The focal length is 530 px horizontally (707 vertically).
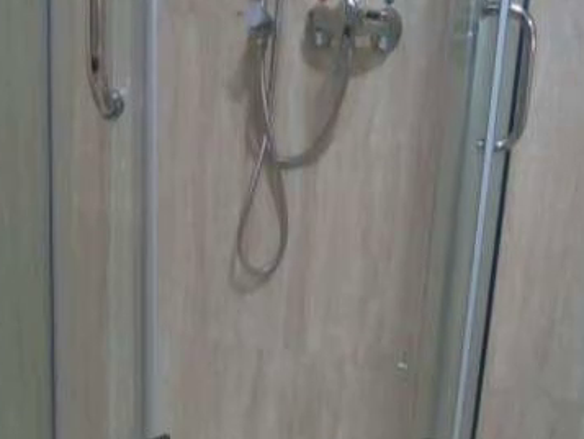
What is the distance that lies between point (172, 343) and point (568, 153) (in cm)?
102.7

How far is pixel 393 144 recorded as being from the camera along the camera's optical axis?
1299mm

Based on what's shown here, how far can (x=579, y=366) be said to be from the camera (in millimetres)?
1273

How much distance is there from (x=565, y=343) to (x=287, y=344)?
666mm

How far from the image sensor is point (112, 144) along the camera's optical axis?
1.333m

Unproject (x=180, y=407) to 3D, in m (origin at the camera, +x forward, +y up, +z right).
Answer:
(1.413, -0.381, -0.302)

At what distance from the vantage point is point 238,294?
1.371 meters

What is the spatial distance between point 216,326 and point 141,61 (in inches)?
35.93

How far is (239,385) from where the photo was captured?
1.386 m

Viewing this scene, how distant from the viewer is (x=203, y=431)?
4.622 ft

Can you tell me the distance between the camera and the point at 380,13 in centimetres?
125.4

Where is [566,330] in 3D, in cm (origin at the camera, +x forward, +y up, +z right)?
(127.4, -19.7, 64.9)

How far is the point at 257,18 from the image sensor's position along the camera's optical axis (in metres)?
1.214

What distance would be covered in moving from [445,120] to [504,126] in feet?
1.426

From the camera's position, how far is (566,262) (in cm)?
126.6

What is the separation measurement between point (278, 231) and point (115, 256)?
0.446m

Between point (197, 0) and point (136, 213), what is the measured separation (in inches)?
34.28

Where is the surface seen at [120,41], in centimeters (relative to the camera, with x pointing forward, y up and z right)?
(52.8, 13.0, -16.9)
